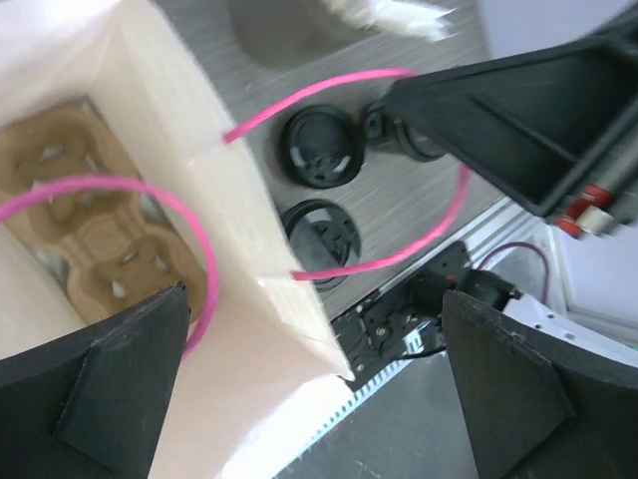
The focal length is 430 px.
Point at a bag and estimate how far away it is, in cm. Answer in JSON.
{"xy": [255, 404], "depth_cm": 24.3}
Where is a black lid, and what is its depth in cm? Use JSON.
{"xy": [320, 137], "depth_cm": 47.8}
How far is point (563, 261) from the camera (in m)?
0.78
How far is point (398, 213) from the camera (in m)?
0.58
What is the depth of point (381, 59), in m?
0.53
